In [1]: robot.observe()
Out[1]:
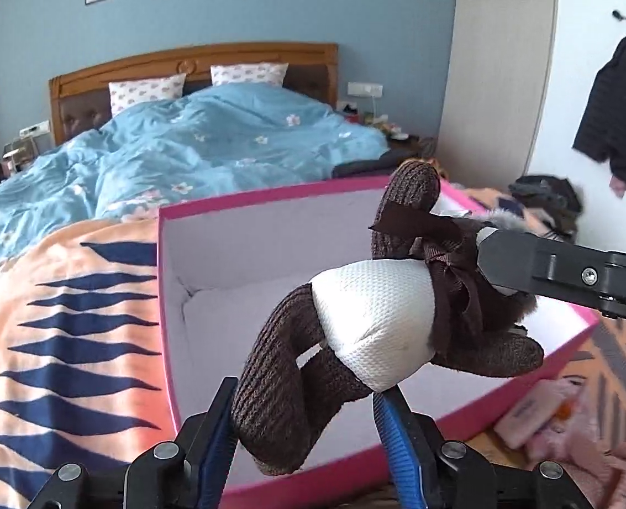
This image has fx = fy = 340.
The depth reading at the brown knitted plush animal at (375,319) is 9.5 centimeters.
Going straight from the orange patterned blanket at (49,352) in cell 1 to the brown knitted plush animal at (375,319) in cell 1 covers 33.4 centimeters.
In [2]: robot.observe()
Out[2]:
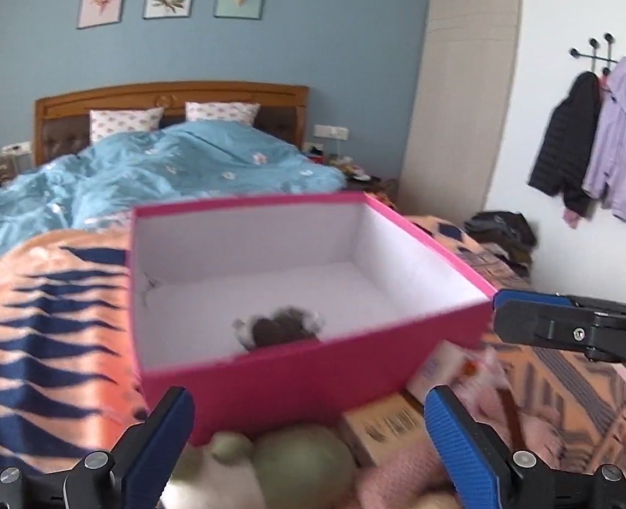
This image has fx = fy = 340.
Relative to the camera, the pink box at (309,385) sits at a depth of 20.7 centimeters.
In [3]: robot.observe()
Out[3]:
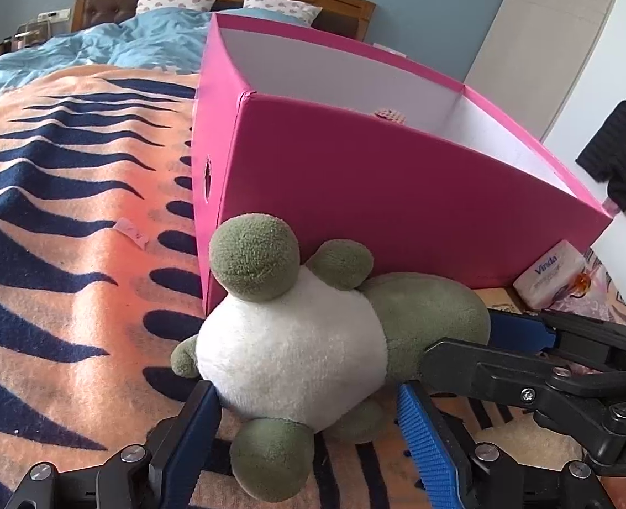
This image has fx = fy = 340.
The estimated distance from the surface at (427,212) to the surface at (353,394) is 7.7 centimeters.
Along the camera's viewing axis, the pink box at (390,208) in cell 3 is 12.5 centimeters out.
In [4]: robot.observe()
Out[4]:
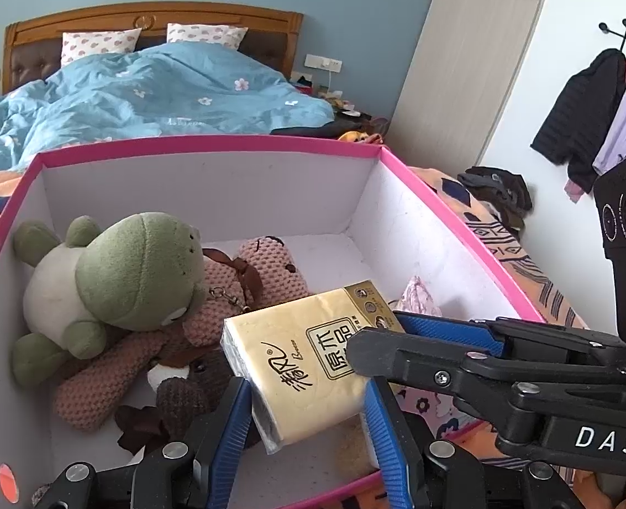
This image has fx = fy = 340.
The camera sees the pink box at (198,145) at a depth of 23.7 centimeters.
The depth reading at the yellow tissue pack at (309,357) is 12.1 centimeters.
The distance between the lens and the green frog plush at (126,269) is 12.7 centimeters.
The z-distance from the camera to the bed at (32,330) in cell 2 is 27.5 centimeters.
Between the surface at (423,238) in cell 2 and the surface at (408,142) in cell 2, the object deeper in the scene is the surface at (408,142) in cell 2.
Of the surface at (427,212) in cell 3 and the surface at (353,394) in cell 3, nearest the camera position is the surface at (353,394) in cell 3.
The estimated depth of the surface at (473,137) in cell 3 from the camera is 34.7 centimeters.
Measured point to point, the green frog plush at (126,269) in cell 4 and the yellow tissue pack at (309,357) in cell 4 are 8.3 centimeters apart.
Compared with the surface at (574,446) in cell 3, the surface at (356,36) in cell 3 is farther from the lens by 164.3 centimeters.
